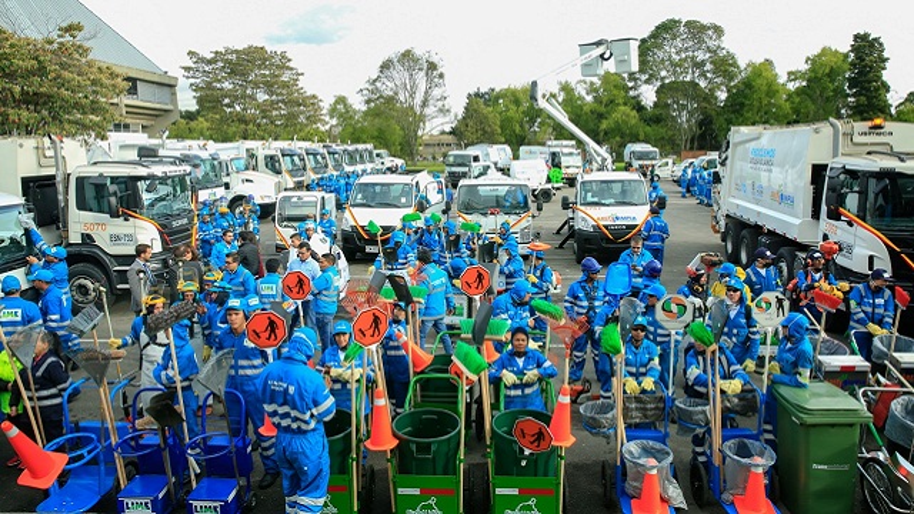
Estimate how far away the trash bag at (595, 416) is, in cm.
591.4
